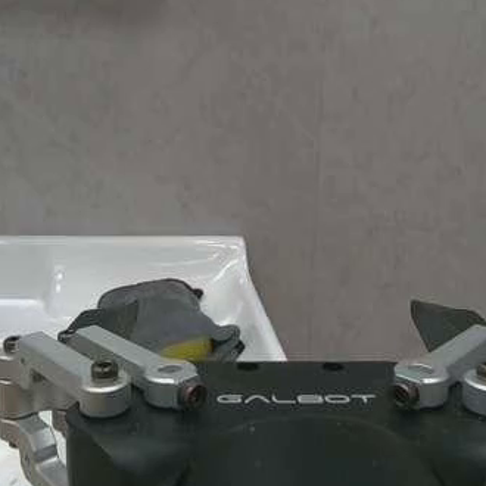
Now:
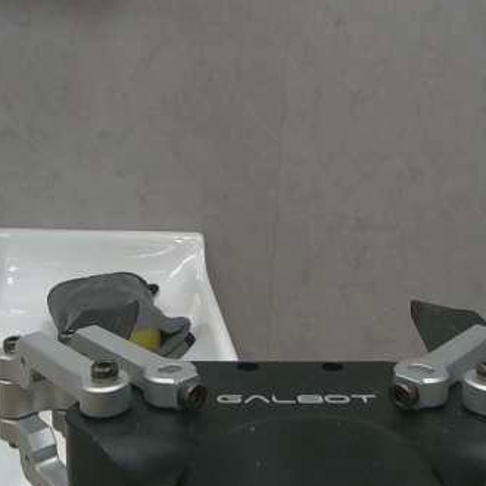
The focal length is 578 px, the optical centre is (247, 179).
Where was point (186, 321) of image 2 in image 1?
[235, 329]
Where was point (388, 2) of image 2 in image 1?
[424, 1]
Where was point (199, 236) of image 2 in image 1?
[241, 240]
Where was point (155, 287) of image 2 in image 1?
[200, 292]
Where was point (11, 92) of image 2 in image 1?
[54, 102]
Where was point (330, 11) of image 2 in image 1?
[366, 12]
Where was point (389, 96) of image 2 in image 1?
[427, 96]
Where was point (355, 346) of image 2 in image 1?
[396, 345]
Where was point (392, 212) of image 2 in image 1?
[431, 212]
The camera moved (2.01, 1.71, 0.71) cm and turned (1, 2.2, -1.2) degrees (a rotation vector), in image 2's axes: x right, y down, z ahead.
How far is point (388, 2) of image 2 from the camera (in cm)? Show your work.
In image 1: (424, 1)
Lens distortion: small
With the camera's turn undone = (424, 1) rotated by (-1, -2.2, 1.2) degrees = (403, 17)
Shift in x = 403 - 388 = 15 px
Pixels from centre = 403 - 247 = 156 px
Depth = (focal length · move right - pixels from centre · move ahead) / shift = (578 · 2.01 - 156 · 0.71) / 15 = (1161.78 - 110.76) / 15 = 1051.02 / 15 = 70.1 cm
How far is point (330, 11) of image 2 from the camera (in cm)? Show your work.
In image 1: (366, 12)
Lens distortion: small
With the camera's turn undone = (366, 12) rotated by (-1, -2.2, 1.2) degrees = (346, 26)
Shift in x = 346 - 330 = 16 px
Pixels from centre = 346 - 247 = 99 px
Depth = (focal length · move right - pixels from centre · move ahead) / shift = (578 · 2.01 - 99 · 0.71) / 16 = (1161.78 - 70.29) / 16 = 1091.49 / 16 = 68.2 cm
